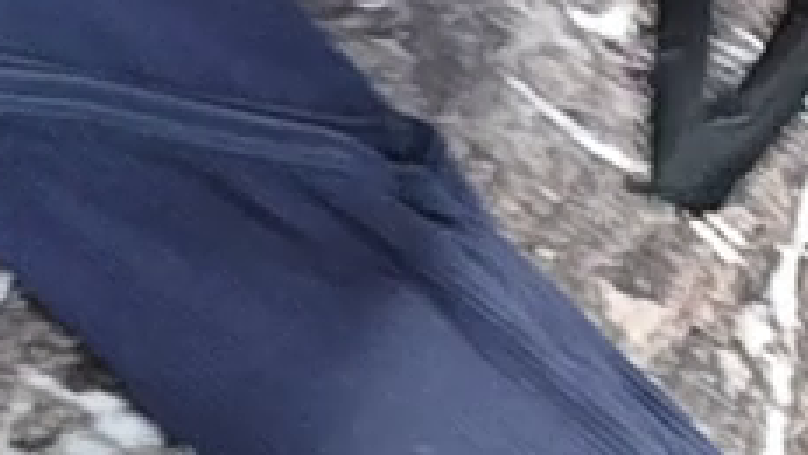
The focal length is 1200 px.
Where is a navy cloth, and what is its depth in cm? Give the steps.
Pixel: (134, 120)
Edges: (152, 417), (438, 149)
Span in pixels = sqrt((438 - 152)^2 + (417 - 149)^2) = 392 px
Real span: about 7.8 cm
Depth = focal length * real span / span in pixels = 1200 * 7.8 / 392 = 23.9 cm
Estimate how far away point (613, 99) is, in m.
0.287
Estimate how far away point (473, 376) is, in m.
0.224
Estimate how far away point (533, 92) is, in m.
0.280
